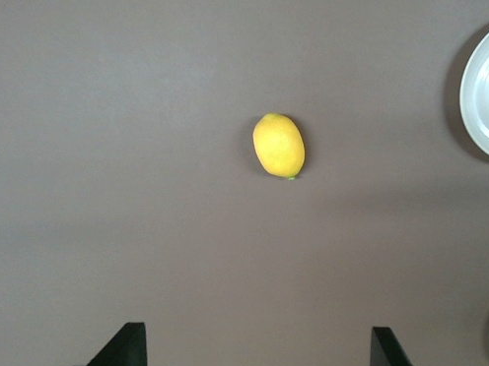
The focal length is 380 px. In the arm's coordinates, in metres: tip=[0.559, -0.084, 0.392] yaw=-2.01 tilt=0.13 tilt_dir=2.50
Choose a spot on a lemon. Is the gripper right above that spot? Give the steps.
Lemon: pixel (278, 145)
Where the gripper would land: (283, 185)
Offset right in the image ≈ -0.003 m
Offset up in the image ≈ 0.062 m
Image right, in the arm's axes = (cos(yaw), sin(yaw)) = (cos(-2.01), sin(-2.01)) = (-0.425, -0.905)
Image up, in the arm's axes = (-sin(yaw), cos(yaw)) = (0.905, -0.425)
Move = offset right * image right + offset up * image up = -0.003 * (-0.425, -0.905) + 0.062 * (0.905, -0.425) = (0.057, -0.024) m
New position = tip + move = (0.559, -0.084) + (0.057, -0.024) = (0.616, -0.108) m
Length of the move = sqrt(0.057^2 + (-0.024)^2) = 0.062 m
Lined up (within 0.02 m)? 0.062 >= 0.02, so no
